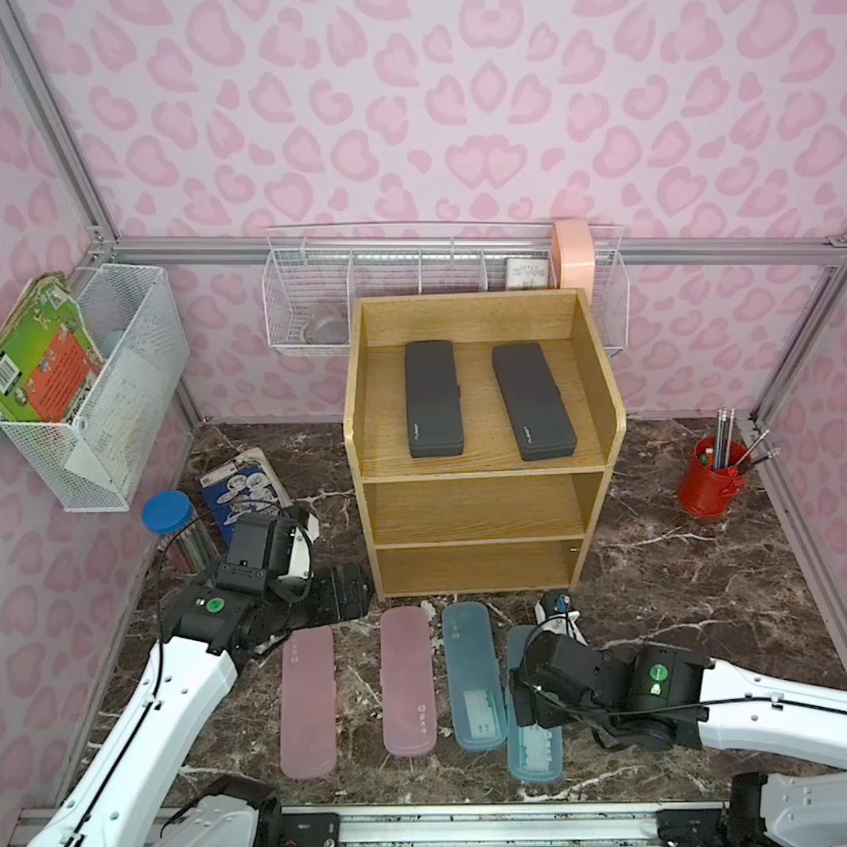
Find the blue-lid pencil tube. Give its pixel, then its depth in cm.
(186, 545), 87.5 cm
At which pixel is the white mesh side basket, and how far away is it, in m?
(95, 460), 0.736 m
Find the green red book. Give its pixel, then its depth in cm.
(40, 361), 73.4 cm
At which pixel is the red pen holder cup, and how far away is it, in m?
(715, 473), 1.023 m
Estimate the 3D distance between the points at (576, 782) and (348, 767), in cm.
30.9
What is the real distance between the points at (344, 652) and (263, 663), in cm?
12.3
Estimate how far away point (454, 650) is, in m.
0.911
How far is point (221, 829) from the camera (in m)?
0.588
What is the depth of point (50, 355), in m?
0.750
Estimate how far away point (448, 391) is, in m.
0.793
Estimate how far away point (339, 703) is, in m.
0.868
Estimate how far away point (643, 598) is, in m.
0.974
